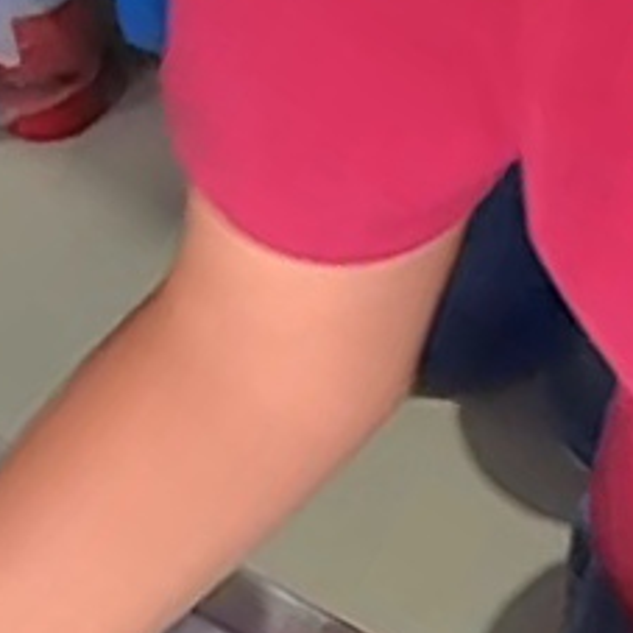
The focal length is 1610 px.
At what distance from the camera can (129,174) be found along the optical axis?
1.995 metres

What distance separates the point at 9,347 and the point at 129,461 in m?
1.517

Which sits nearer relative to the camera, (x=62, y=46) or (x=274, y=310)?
(x=274, y=310)

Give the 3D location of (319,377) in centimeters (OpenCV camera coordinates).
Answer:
(0.1, 1.7, 43.4)

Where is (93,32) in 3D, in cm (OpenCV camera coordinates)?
(-25.4, -32.4, 183.8)

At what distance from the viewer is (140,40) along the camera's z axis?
1.772 meters

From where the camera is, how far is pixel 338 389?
43.8 cm

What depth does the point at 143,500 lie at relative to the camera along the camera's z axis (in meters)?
0.441

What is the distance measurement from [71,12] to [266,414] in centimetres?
143.9

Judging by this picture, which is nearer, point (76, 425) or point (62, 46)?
point (76, 425)

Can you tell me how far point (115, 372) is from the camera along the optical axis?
0.449m

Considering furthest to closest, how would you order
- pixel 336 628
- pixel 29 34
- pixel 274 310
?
pixel 29 34, pixel 336 628, pixel 274 310

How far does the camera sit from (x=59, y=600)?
1.444 ft

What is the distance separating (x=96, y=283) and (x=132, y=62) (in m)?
0.279

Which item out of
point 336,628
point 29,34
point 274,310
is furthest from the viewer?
point 29,34

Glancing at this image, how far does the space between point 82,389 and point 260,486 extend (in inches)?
2.26

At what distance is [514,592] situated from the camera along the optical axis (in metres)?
1.485

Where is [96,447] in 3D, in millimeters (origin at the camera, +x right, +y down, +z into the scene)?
(-61, 36, 445)

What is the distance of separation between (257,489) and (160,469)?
27mm

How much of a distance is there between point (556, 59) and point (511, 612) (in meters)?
1.214

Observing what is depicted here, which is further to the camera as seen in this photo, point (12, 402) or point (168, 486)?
point (12, 402)

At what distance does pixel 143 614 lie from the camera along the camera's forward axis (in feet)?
1.463

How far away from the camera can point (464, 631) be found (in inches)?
57.22
